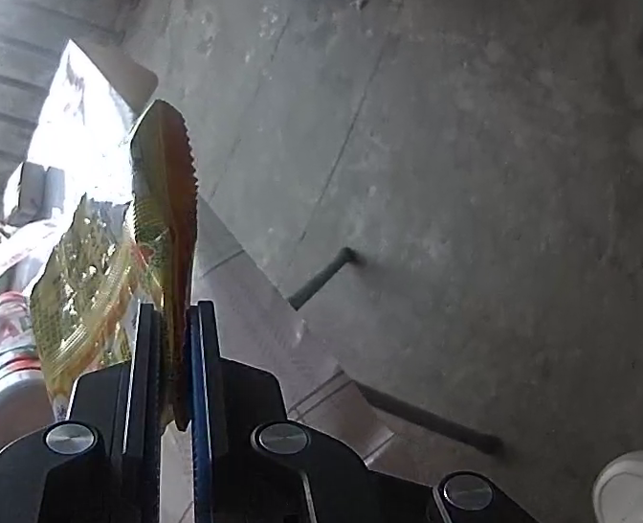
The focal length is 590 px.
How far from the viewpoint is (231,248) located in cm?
30.8

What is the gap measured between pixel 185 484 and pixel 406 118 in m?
0.730

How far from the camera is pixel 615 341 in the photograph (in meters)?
0.576

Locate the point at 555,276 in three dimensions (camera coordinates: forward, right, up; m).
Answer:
(0.645, 0.271, -0.023)

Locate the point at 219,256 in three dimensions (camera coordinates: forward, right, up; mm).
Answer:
(306, -53, 3)

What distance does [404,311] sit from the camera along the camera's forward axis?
0.816m

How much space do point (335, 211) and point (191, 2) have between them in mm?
974

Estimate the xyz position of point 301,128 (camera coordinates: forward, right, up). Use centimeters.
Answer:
(106.4, -3.3, 24.0)

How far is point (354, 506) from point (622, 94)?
664 mm

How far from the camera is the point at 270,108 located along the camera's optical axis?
1157mm

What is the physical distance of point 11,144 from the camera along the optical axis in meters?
2.030

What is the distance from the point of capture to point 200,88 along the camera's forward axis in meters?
1.422

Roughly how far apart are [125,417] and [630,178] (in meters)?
0.632

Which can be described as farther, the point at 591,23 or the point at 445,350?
the point at 445,350

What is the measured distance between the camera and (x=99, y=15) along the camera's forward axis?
195.9cm

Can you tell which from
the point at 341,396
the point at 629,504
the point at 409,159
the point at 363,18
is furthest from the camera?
the point at 363,18

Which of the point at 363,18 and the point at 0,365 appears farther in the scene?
the point at 363,18

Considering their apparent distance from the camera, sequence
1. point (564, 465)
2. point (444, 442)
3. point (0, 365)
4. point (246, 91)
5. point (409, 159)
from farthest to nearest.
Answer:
point (246, 91) > point (409, 159) > point (444, 442) > point (564, 465) > point (0, 365)

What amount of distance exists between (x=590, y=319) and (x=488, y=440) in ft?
0.609

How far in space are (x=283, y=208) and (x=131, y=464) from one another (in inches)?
39.48

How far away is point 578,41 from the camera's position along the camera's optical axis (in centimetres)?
64.3

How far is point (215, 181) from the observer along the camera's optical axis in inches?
50.47

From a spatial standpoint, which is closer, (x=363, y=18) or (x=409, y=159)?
(x=409, y=159)
